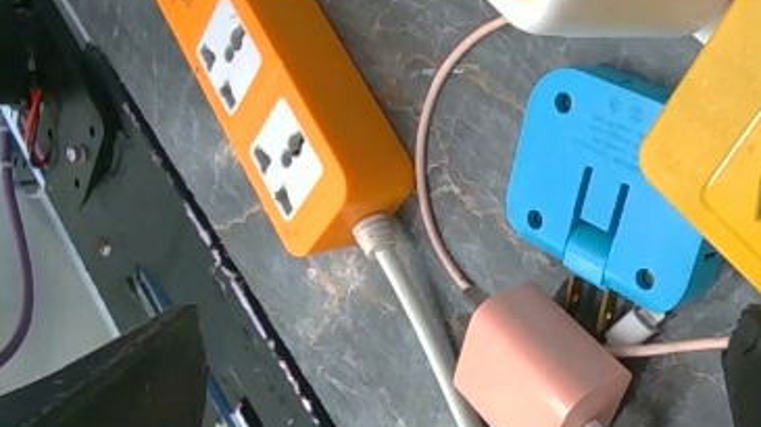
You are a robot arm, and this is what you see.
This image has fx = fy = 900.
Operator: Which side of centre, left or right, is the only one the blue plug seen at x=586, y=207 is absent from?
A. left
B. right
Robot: A
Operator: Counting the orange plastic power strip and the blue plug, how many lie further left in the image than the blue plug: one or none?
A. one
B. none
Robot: A
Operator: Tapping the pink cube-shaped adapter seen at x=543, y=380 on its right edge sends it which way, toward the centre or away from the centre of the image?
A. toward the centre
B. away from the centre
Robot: A
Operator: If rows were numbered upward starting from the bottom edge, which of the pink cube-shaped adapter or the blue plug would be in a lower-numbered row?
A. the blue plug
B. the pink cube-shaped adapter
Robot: B
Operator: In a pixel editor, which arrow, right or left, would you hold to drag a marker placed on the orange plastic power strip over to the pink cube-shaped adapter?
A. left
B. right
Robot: B
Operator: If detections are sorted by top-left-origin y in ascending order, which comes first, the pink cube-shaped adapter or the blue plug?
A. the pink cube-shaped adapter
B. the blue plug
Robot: B
